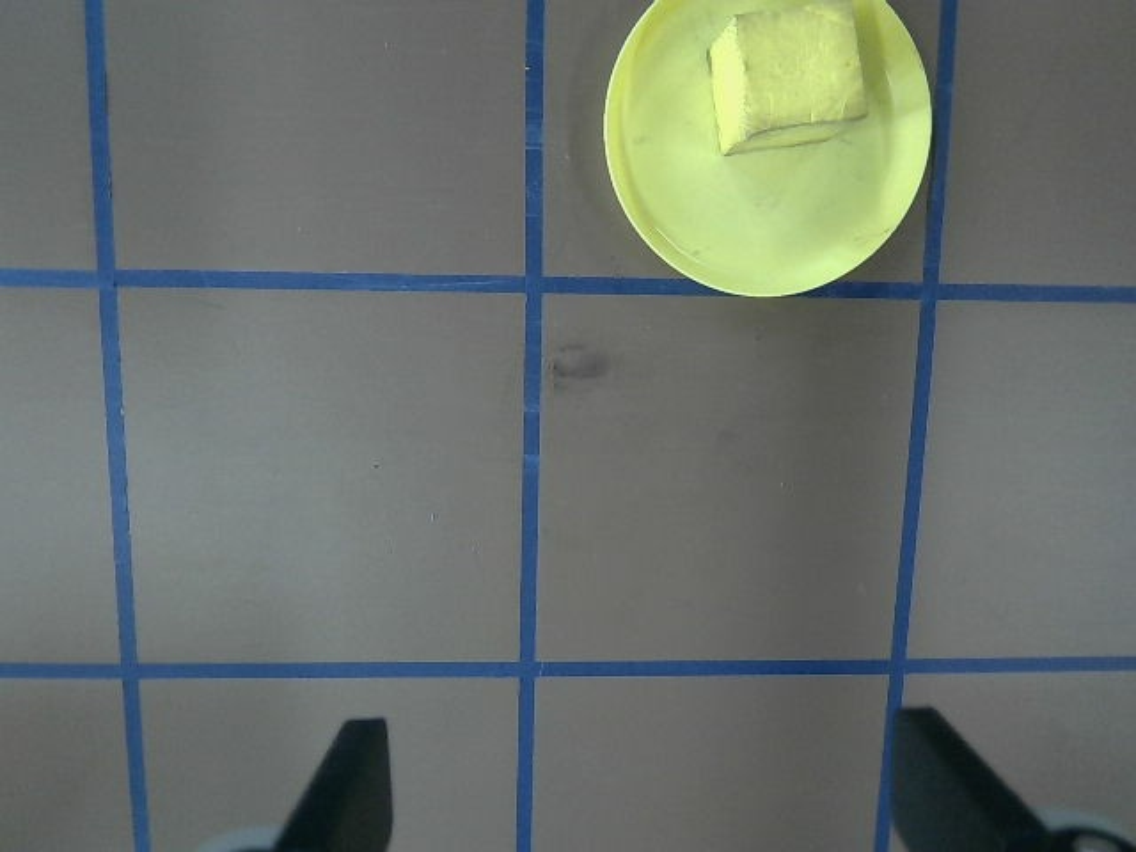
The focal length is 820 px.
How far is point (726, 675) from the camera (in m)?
0.530
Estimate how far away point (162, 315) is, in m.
0.476
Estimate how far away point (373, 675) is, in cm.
51.7
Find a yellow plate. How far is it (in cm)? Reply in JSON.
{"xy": [710, 222], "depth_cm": 47.9}
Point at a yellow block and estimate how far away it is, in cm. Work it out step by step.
Pixel: (788, 77)
Opposite edges: (712, 87), (861, 65)
Apparent size = √((861 − 712)² + (87 − 65)²) = 151 px
Actual size ≈ 8.0 cm
Depth = focal length × actual size / apparent size = 820 × 8.0 / 151 = 43.4 cm
